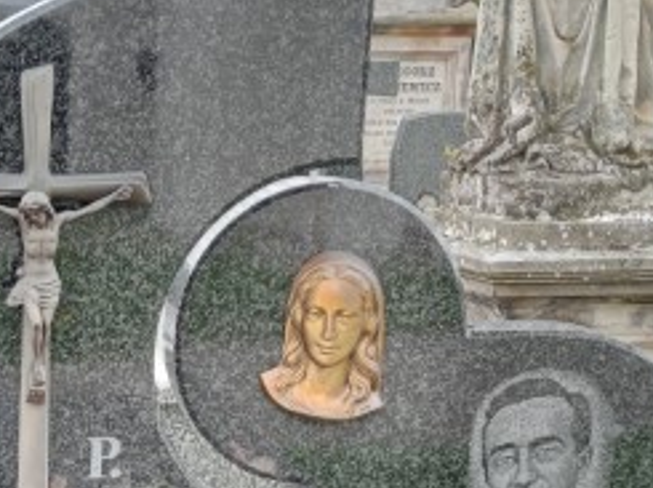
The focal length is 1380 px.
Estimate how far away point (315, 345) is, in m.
1.317
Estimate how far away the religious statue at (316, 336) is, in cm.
133.7
